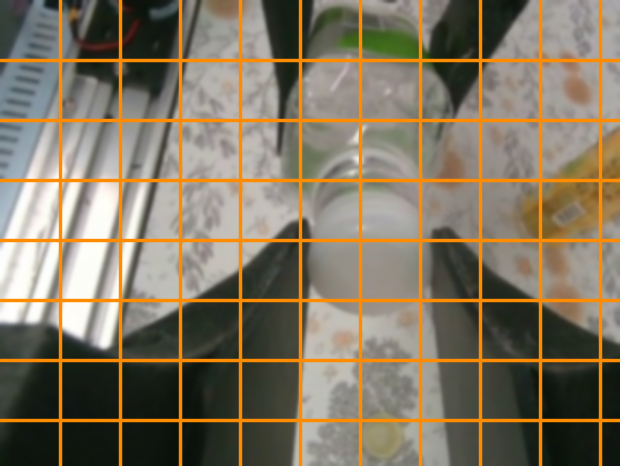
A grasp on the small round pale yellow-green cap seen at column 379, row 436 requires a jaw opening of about 0.032m.
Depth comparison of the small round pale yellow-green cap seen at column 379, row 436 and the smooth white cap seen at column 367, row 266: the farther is the small round pale yellow-green cap.
